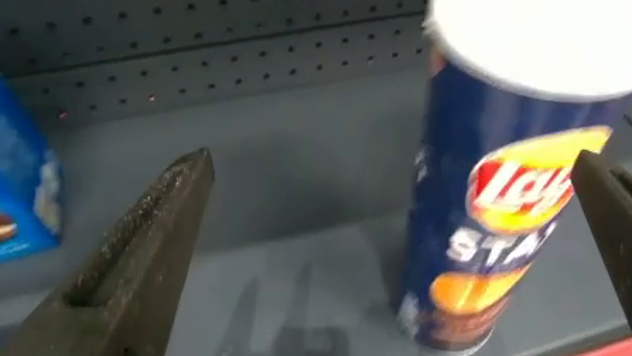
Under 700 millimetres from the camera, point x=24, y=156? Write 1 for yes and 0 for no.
1

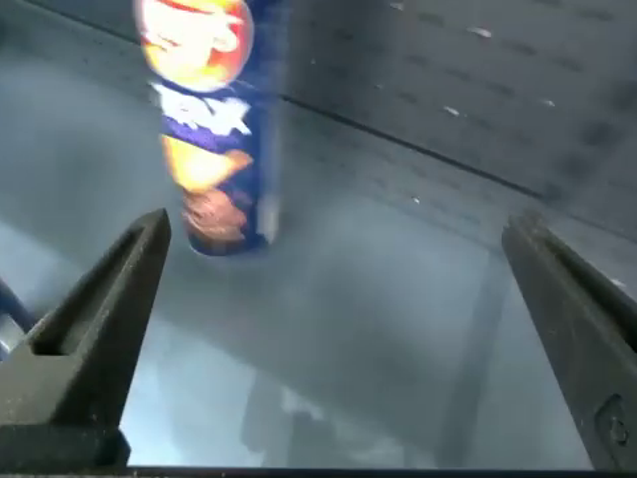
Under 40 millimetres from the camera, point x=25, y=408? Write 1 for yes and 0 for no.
0

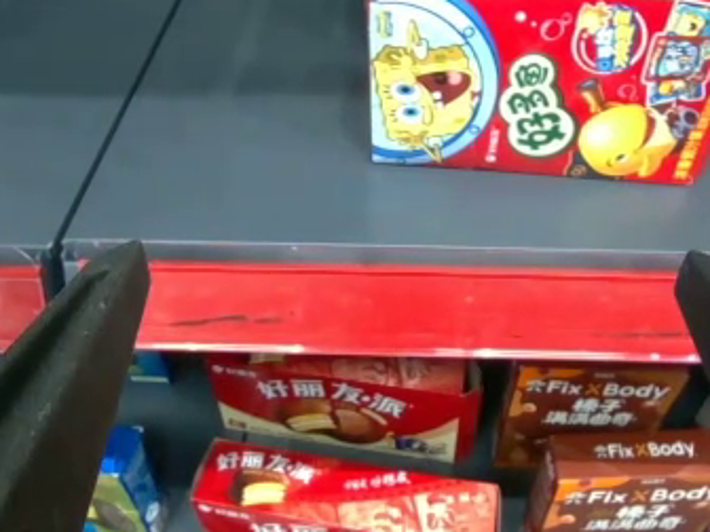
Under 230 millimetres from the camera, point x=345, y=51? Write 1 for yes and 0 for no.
0

